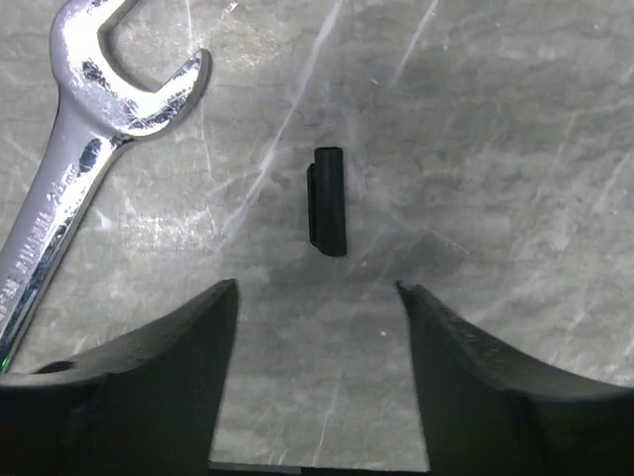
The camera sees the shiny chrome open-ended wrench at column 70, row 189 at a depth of 16.0 centimeters.
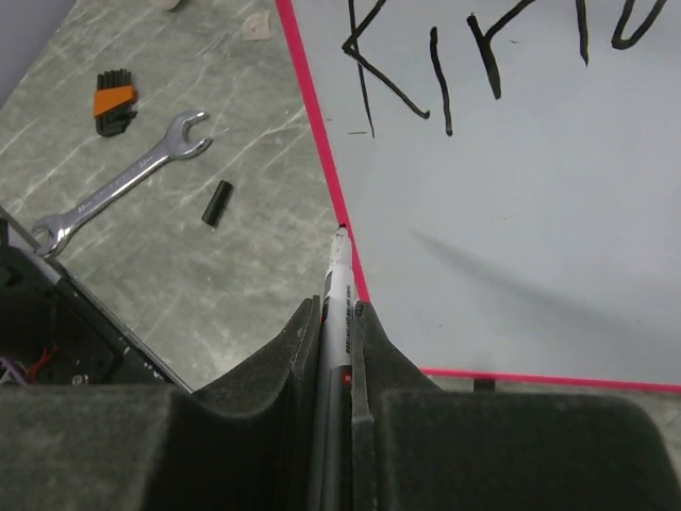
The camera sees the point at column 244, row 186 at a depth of 41.8 centimeters.
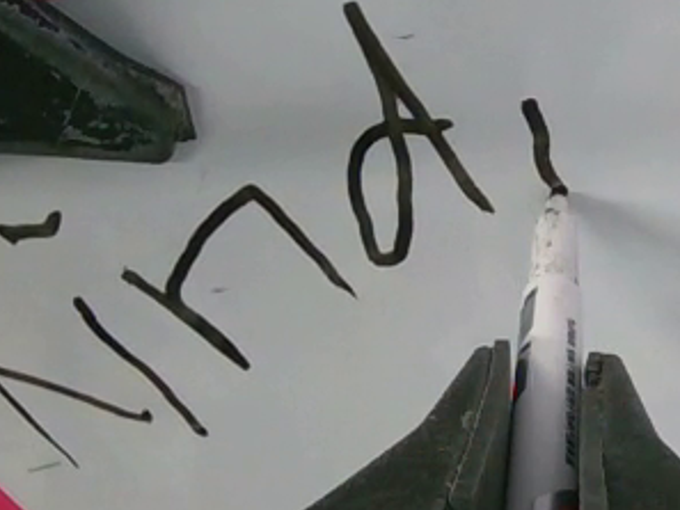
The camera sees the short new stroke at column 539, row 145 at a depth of 18.2 centimeters.
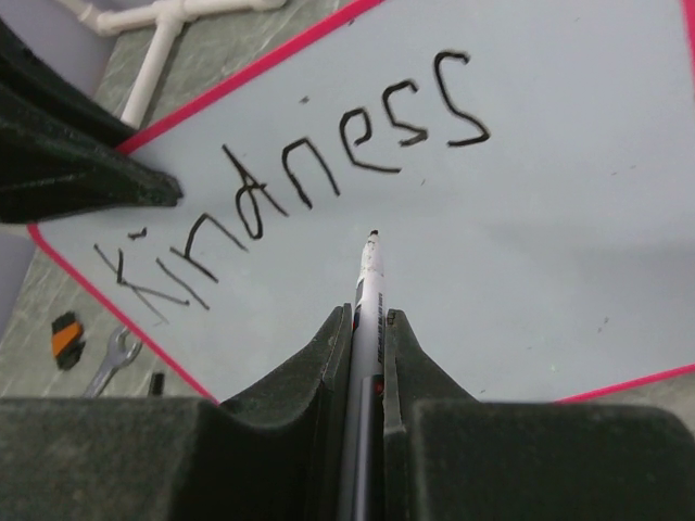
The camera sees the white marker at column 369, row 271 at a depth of 16.2 centimeters.
